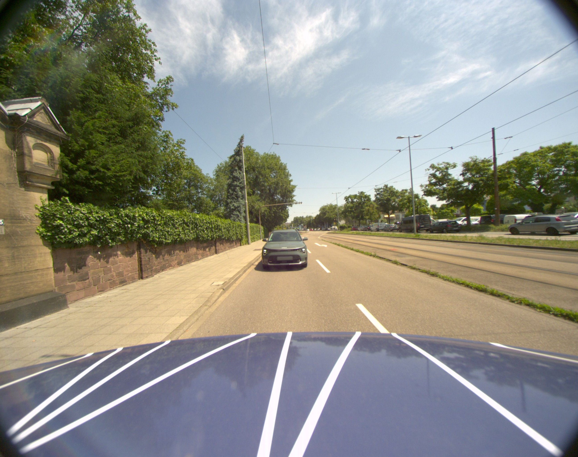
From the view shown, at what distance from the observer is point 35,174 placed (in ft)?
12.6

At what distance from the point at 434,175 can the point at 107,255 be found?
3487 centimetres

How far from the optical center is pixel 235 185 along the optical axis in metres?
26.6

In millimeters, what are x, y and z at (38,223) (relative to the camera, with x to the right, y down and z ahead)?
(-4874, -131, 3931)

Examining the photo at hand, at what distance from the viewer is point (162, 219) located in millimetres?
7499

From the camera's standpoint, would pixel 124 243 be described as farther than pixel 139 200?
No

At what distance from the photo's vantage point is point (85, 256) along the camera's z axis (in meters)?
4.91

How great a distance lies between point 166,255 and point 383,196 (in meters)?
43.4

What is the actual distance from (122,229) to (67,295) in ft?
6.32

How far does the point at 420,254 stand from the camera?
9961mm

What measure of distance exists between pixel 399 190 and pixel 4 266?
47869mm

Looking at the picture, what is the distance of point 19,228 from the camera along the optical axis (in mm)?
3668

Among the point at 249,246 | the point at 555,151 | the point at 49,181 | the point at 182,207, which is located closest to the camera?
the point at 49,181

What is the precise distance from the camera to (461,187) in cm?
2506

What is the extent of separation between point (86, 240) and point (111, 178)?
166cm

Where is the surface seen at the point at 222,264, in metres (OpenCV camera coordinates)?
(-3.28, 1.64, 9.89)

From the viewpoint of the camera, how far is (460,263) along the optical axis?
7545mm

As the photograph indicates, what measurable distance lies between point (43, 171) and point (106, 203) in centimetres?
200

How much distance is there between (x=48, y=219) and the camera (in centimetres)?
405

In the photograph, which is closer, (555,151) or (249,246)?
(249,246)

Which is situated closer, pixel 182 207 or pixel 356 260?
pixel 356 260

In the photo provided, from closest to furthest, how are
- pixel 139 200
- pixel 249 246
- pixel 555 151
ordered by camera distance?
pixel 139 200 < pixel 249 246 < pixel 555 151

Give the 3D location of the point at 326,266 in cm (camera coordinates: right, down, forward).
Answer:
(147, 146, 831)
